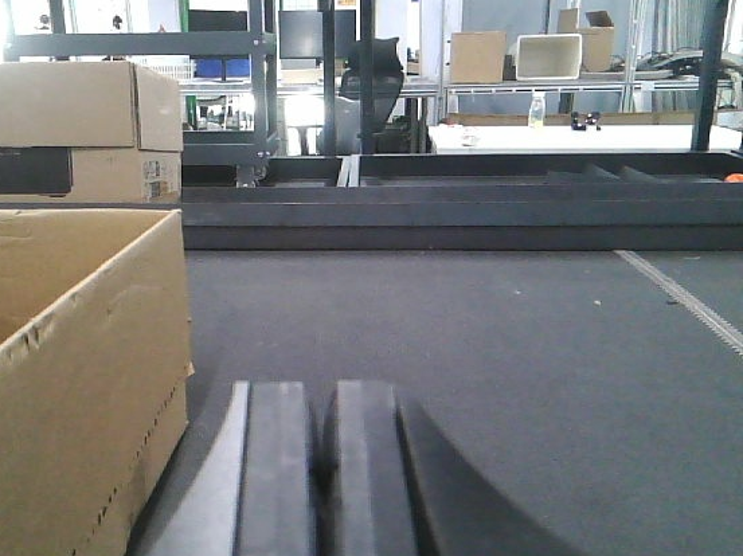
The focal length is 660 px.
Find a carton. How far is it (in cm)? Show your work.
Pixel: (12, 130)
Opposite edges: (32, 63), (32, 200)
Size in the image = 200 - 63 = 137 px
Actual size ≈ 22.8 cm
Distance from the camera = focal length × actual size / size in the image = 660 × 22.8 / 137 = 109.8 cm
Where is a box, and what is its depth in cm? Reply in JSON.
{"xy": [36, 339], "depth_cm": 31.0}
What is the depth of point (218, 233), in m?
1.045
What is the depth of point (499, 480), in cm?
51.5
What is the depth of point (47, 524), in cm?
32.5
